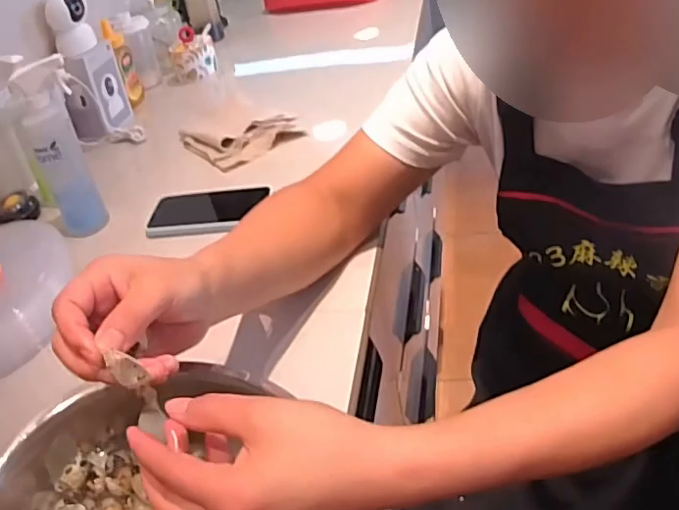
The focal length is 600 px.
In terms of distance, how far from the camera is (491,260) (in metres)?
2.054

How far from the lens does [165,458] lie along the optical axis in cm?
28.3

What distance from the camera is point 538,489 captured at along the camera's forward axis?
26.21 inches

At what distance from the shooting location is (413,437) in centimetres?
28.9

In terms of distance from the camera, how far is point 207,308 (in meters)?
0.411

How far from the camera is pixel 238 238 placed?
486mm

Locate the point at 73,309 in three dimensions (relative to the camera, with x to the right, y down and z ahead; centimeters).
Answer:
(-15.9, 3.4, 33.4)

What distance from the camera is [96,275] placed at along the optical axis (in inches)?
14.12

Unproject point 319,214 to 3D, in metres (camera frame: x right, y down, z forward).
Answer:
(-0.019, -0.039, 0.580)

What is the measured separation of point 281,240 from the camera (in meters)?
0.519

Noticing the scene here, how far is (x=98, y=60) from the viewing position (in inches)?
36.69

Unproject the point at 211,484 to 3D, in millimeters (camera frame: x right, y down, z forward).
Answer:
(-61, 108, 266)
